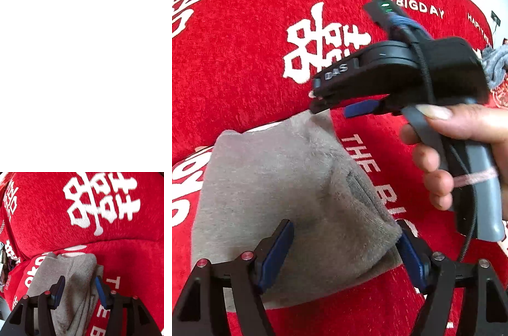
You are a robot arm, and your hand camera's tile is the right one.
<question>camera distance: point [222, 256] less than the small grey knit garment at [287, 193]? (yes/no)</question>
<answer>yes</answer>
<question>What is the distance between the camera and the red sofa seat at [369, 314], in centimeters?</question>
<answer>11.5cm</answer>
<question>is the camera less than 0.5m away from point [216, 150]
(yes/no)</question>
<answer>yes</answer>
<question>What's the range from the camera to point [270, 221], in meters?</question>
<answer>0.155m</answer>
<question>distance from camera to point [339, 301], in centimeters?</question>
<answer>12.4cm</answer>
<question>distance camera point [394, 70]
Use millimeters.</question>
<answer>81mm</answer>
